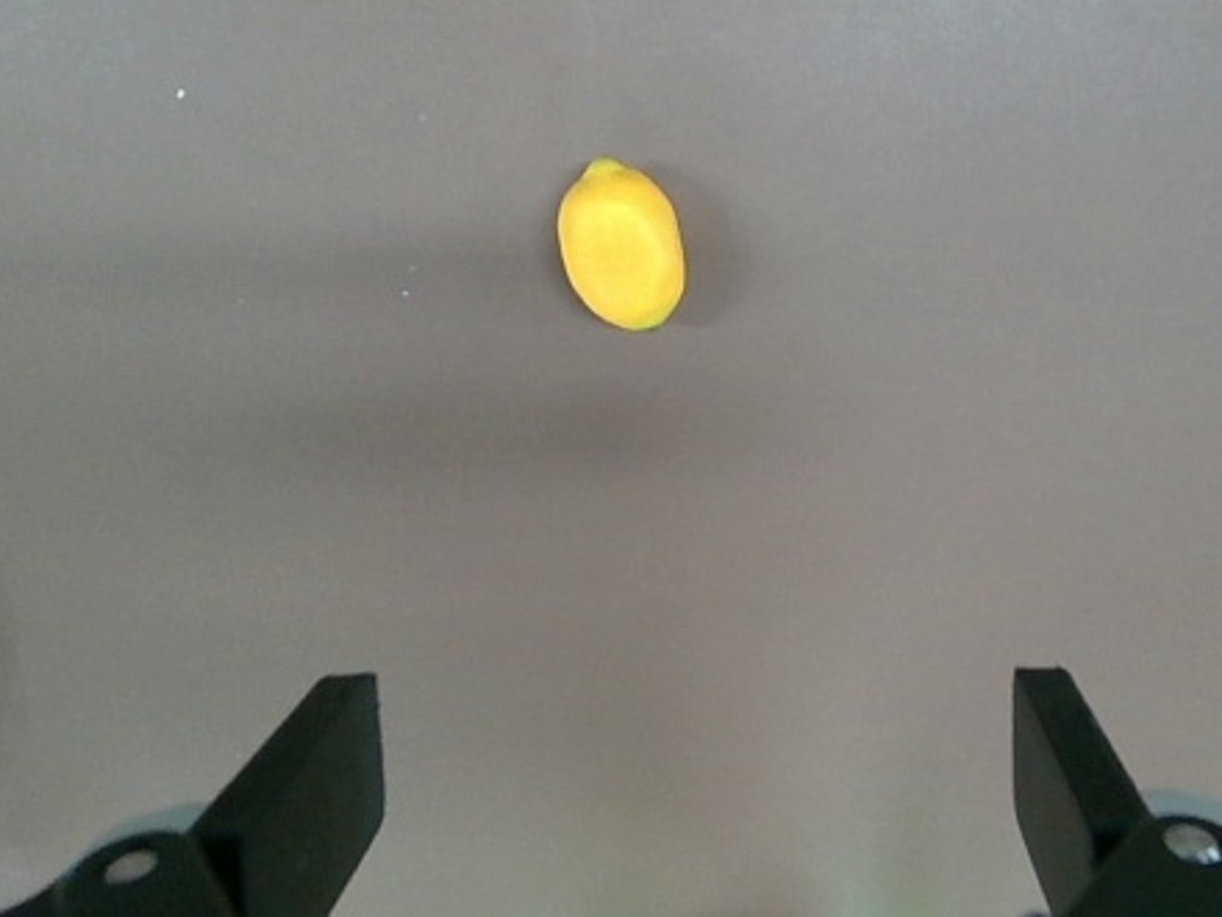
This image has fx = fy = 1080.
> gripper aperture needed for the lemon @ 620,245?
2.5 inches
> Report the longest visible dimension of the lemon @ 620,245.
3.6 inches
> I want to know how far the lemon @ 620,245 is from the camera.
21.4 inches
